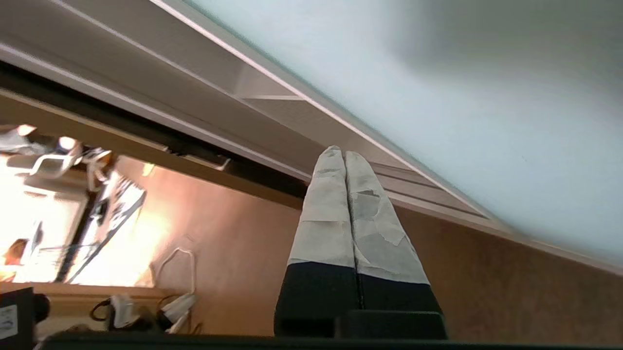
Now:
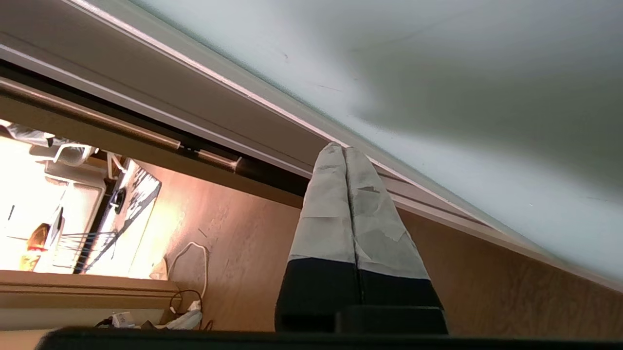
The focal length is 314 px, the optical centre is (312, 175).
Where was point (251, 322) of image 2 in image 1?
[241, 320]
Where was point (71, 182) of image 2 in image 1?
[50, 194]
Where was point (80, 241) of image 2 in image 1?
[59, 254]
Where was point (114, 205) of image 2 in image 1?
[95, 217]
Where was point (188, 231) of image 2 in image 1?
[174, 238]
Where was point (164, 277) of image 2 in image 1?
[150, 284]
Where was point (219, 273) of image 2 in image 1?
[207, 276]
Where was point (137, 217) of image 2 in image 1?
[121, 227]
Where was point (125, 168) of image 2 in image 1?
[108, 179]
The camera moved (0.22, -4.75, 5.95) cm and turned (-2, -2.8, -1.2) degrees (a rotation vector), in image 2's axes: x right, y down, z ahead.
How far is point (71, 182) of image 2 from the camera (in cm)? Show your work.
In image 1: (50, 194)
Lens distortion: small
Without the rotation = (50, 194) rotated by (2, 2.8, 1.2) degrees = (75, 177)
Parallax in y = 177 - 182 = -5 px, too small to triangulate
Estimated depth: about 336.2 cm
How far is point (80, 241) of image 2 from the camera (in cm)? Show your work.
In image 1: (59, 254)
Lens distortion: small
Without the rotation = (59, 254) rotated by (2, 2.8, 1.2) degrees = (84, 235)
Parallax in y = 235 - 241 = -6 px, too small to triangulate
Estimated depth: about 336.1 cm
